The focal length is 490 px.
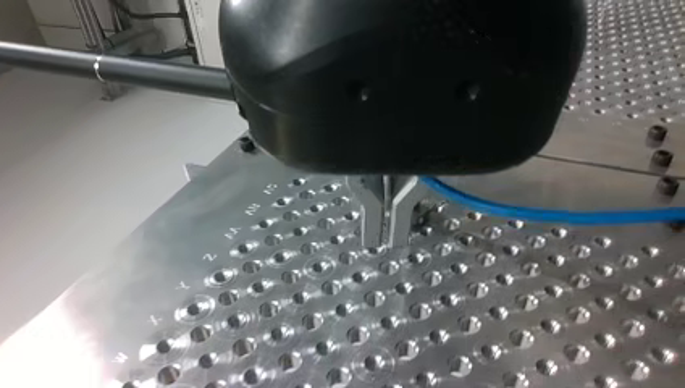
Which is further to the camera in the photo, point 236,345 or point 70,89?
point 70,89

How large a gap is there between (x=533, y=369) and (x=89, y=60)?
1.757ft

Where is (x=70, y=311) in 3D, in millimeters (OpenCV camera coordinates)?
(-120, 46, 214)

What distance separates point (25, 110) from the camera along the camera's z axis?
6.679 ft

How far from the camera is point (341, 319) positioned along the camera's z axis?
0.204 metres

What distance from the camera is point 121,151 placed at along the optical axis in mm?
1746

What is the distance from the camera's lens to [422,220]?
0.831 ft

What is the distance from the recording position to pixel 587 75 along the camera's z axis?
38.5cm

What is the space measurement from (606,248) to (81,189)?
5.430 ft

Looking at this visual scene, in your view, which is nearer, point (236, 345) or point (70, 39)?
point (236, 345)

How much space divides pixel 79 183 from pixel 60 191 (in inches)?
2.41

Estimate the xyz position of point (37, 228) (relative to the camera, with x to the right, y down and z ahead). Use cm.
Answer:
(-90.0, 7.0, 143.9)

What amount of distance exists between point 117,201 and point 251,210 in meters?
1.414

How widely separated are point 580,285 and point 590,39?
0.322 m

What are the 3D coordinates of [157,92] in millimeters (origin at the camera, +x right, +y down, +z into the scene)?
(-804, -475, 2095)

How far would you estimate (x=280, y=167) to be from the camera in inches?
11.79

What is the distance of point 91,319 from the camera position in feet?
0.688

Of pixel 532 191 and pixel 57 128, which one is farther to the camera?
pixel 57 128

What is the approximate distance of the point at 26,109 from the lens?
204.4 centimetres

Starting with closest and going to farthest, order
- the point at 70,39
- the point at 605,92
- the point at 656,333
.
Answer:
1. the point at 656,333
2. the point at 605,92
3. the point at 70,39

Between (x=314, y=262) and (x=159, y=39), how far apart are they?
221.0 centimetres

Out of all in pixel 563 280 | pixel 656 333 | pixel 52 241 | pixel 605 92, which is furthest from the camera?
pixel 52 241

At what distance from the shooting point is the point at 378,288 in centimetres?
21.6
